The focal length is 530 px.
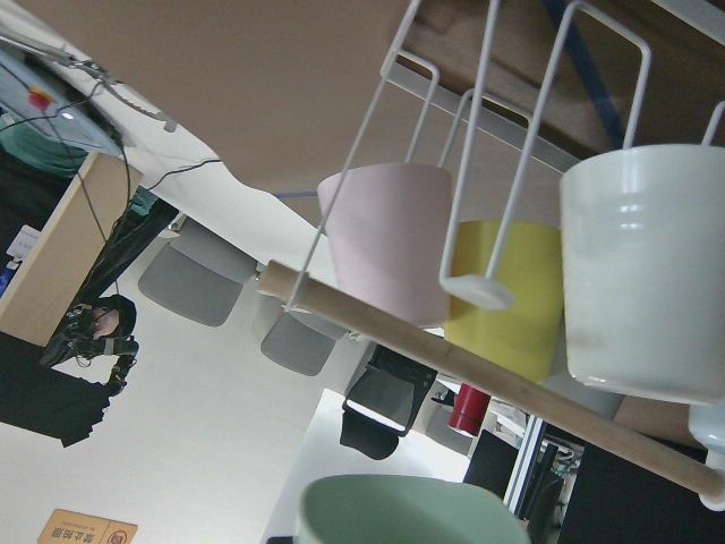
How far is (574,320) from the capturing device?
0.702ft

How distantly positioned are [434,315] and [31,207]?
50.16 inches

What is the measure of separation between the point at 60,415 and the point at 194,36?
0.938 meters

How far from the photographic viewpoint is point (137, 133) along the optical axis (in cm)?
90.5

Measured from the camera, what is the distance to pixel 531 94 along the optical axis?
308mm

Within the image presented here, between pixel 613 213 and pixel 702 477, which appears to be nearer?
pixel 613 213

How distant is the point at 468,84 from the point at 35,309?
0.977 meters

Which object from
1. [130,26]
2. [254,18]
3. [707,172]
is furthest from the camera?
[130,26]

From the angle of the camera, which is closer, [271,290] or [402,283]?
[271,290]

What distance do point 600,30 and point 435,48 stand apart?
0.091m

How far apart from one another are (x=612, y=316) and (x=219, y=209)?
104.4cm

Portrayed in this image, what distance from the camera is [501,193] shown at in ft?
1.371

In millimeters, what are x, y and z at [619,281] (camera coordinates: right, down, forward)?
(94, 2, 194)

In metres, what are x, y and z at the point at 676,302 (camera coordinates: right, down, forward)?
(0.108, 0.009, 0.182)

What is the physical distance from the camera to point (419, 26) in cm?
29.2

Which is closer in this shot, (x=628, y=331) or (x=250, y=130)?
(x=628, y=331)

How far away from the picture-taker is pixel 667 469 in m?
0.247

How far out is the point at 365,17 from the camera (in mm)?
301

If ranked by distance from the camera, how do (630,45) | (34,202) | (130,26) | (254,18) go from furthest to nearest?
(34,202) > (130,26) > (254,18) > (630,45)

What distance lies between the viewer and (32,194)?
48.41 inches

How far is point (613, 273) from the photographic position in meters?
0.195

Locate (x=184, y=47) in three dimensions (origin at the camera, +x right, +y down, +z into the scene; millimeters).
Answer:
(-137, -174, 402)

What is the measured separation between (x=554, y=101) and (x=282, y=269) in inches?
7.73
